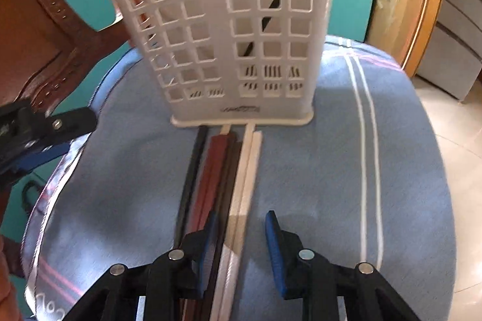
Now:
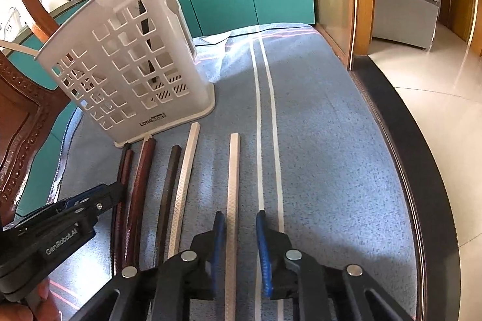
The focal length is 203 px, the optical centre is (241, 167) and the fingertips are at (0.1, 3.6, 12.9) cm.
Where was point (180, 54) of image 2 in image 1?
[317, 52]
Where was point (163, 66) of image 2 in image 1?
[293, 57]
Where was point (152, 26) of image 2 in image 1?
[308, 5]
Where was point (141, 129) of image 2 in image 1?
[218, 115]
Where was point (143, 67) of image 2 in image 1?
[268, 46]
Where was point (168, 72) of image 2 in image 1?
[293, 65]
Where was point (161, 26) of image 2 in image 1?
[316, 11]
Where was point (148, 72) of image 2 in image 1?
[271, 56]
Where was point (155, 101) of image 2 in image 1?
[257, 90]
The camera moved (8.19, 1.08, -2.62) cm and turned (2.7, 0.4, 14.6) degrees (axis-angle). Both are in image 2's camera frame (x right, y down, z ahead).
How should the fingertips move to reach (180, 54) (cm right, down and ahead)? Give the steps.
Same point in image 1: (317, 52)
Lens distortion: too large to triangulate
Estimated depth ≈ 14.7 cm
Right of the camera ≈ -5.2 cm
Down from the camera ≈ -9.6 cm
From the fingertips = (right, down, depth) - fingertips = (-5.2, -9.6, 14.7) - (0.1, 3.6, 12.9) = (-5.3, -13.2, 1.8) cm
Is that point where the fingertips would close? no
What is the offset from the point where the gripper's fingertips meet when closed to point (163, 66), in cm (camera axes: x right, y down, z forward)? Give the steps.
Same point in image 1: (293, 57)
Lens distortion: too large to triangulate
Estimated depth ≈ 15.2 cm
Right of the camera ≈ -6.8 cm
Down from the camera ≈ -8.8 cm
From the fingertips = (right, down, depth) - fingertips = (-6.8, -8.8, 15.2) - (0.1, 3.6, 12.9) = (-6.9, -12.4, 2.3) cm
Is that point where the fingertips would close? no
